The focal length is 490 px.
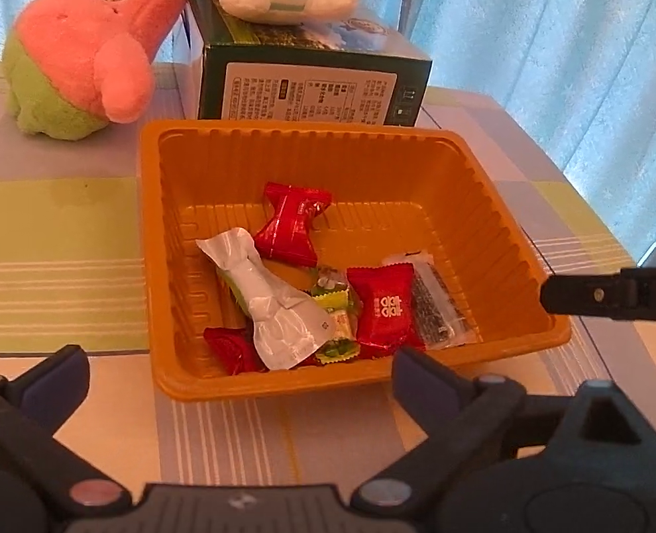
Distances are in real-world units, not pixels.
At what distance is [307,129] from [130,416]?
0.242 meters

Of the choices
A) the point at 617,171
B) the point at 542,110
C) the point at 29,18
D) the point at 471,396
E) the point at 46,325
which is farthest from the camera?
the point at 617,171

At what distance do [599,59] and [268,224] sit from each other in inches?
27.06

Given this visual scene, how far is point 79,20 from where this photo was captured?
35.3cm

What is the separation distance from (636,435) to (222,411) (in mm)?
245

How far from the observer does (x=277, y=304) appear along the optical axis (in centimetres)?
30.6

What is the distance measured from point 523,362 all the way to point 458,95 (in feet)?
1.527

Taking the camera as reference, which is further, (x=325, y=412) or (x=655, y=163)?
(x=655, y=163)

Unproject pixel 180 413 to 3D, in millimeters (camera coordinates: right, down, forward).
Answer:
(-84, 87, 273)

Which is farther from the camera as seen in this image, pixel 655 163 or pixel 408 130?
pixel 655 163

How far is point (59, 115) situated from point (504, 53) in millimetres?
666

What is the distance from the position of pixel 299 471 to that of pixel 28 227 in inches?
10.48

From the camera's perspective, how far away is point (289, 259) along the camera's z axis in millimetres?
355

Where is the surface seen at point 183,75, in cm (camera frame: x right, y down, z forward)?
(-15.4, -20.9, 49.6)

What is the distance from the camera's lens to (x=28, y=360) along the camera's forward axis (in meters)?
0.260

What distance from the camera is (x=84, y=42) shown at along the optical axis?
13.93 inches

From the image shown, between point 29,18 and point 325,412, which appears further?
point 29,18

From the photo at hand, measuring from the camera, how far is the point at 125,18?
38.3 cm

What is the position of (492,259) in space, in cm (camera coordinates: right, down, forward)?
(13.0, -0.4, 37.4)

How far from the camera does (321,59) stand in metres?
0.377

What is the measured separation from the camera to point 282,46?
357 millimetres

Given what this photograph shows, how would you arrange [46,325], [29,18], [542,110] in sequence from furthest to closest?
[542,110] > [29,18] > [46,325]

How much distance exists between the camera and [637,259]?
0.981 m
